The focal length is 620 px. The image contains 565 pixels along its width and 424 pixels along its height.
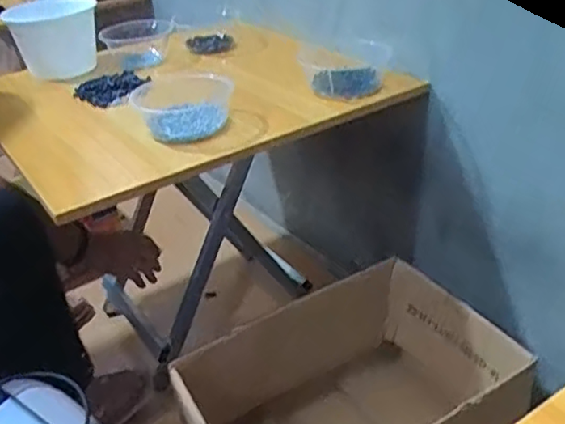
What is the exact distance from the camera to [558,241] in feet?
2.762

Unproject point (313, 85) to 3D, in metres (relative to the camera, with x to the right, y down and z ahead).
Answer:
(0.046, -0.192, 0.942)

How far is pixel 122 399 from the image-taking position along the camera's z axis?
1.052 metres

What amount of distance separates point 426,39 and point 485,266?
1.178 ft

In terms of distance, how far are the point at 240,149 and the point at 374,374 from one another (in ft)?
1.741

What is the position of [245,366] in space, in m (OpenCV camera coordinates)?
(-0.055, 0.226, 0.905)

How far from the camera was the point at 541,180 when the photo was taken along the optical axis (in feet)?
2.720

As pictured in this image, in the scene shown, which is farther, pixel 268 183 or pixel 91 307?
pixel 268 183

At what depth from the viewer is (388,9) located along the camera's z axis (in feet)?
3.137

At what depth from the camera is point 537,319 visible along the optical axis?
90.0 centimetres

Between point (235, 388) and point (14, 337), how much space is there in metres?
0.322

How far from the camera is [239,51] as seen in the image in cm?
116.7

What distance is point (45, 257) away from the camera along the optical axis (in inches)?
33.60

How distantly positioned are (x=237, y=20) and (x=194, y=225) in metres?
0.550

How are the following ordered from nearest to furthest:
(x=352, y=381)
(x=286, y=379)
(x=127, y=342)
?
(x=286, y=379) < (x=352, y=381) < (x=127, y=342)

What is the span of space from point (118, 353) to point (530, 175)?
815mm

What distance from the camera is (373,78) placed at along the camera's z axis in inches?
36.85

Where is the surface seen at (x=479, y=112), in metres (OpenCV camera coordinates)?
(0.269, -0.135, 0.853)

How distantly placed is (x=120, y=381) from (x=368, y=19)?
737 millimetres

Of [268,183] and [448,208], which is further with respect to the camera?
[268,183]

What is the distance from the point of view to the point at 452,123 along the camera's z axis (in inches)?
35.75

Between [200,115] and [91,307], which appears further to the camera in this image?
[91,307]

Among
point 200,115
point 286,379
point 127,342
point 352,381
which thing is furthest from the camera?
point 127,342
